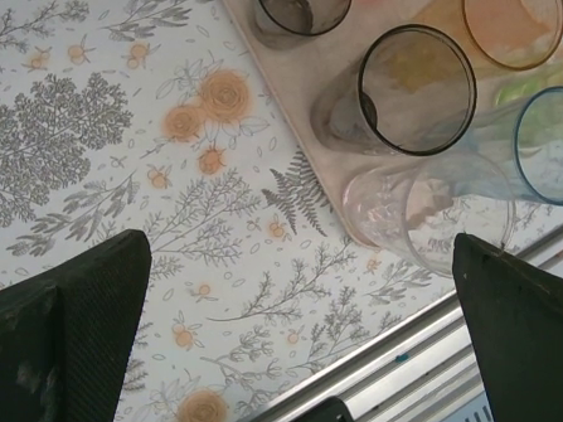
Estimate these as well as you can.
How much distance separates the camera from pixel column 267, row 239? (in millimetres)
430

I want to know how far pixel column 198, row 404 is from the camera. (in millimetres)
424

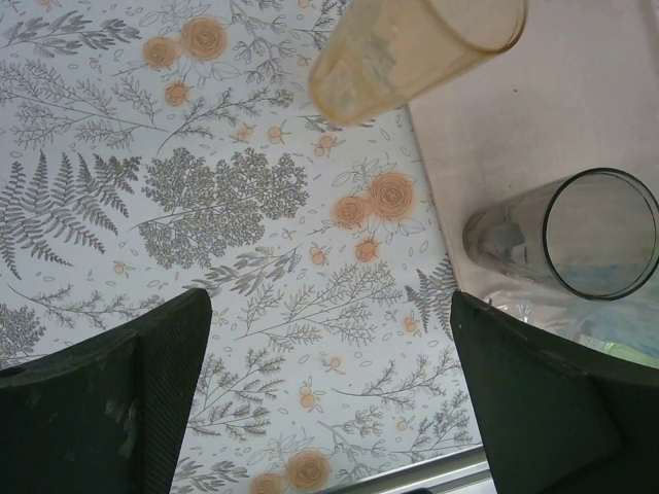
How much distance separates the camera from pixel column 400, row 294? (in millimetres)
380

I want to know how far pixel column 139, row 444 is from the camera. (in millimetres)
94

